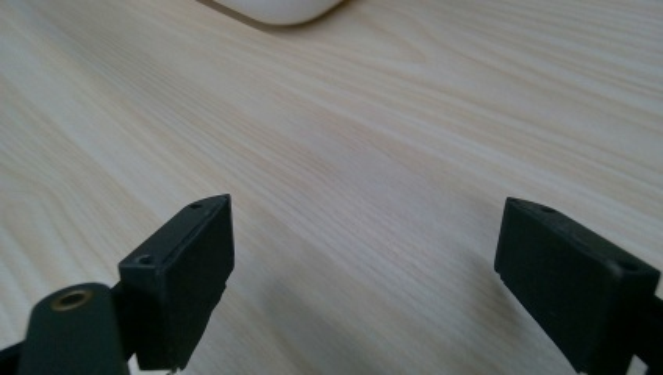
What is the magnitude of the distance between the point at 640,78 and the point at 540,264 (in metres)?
0.13

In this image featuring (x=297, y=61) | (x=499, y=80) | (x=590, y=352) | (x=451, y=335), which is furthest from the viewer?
(x=297, y=61)

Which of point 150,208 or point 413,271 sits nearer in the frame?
point 413,271

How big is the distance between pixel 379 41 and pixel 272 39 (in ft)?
0.19

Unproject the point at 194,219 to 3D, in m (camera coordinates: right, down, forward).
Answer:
(-0.031, 0.007, 0.078)

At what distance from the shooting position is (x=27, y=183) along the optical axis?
0.15 meters

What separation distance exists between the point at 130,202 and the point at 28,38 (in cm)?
16.3

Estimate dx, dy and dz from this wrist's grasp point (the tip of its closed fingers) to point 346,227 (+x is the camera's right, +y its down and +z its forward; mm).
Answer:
(-3, 8, 10)

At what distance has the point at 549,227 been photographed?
73 millimetres

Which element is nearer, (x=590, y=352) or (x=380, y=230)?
(x=590, y=352)

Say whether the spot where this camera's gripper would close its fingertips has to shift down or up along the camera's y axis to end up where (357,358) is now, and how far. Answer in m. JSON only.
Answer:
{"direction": "down", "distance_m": 0.044}

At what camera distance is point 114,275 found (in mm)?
121

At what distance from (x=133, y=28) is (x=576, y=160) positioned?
0.793 feet

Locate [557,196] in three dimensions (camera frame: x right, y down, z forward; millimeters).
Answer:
(81, 3, 120)

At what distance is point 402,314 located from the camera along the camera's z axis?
10.5cm

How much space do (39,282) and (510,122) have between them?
0.624ft

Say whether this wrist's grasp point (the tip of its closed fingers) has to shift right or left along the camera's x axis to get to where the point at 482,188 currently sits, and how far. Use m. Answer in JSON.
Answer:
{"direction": "right", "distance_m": 0.047}

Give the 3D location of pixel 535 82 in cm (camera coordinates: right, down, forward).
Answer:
(9.0, -4.7, 14.9)

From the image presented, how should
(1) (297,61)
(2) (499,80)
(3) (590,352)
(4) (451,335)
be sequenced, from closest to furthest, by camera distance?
(3) (590,352), (4) (451,335), (2) (499,80), (1) (297,61)

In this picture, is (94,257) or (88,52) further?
(88,52)

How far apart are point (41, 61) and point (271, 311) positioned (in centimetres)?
20.6

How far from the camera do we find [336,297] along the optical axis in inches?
4.33

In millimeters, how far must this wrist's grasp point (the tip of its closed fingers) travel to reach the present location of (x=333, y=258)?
20

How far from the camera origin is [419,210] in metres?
0.12

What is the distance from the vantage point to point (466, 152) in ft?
0.44

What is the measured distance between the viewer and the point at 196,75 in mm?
175

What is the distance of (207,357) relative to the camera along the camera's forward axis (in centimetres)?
10.5
